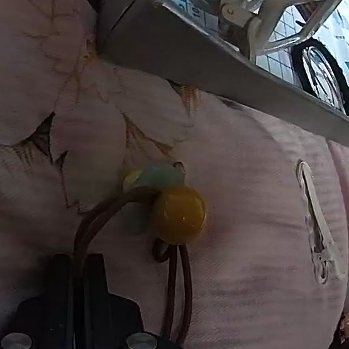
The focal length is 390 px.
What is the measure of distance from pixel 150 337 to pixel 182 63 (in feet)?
0.283

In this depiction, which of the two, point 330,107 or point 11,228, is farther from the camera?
point 330,107

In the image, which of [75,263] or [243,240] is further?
[243,240]

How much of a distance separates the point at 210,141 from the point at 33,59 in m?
0.070

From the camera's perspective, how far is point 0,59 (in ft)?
0.310

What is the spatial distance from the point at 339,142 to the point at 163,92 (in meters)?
0.114

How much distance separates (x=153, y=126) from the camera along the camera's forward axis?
0.127 m

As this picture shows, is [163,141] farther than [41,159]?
Yes

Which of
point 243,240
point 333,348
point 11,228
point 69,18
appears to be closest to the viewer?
point 11,228

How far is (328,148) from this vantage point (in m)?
0.195

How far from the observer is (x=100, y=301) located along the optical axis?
9.1cm

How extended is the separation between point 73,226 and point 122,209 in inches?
0.68

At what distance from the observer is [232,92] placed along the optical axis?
146 millimetres

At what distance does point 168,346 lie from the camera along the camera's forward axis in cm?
7.9

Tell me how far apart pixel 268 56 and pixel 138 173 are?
0.104 m

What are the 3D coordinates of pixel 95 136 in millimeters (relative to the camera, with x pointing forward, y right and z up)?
(111, -23, 11)

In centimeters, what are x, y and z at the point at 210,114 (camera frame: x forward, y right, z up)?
(14.7, 1.4, 2.3)

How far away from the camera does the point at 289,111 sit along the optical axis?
0.159m

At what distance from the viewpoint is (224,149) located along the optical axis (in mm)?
146

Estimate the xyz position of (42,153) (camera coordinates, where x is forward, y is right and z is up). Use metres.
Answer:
(0.098, -0.034, 0.005)

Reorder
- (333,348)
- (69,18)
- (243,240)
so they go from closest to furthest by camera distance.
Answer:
(69,18), (243,240), (333,348)

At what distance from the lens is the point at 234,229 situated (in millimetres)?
138

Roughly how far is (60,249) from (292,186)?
0.109 m
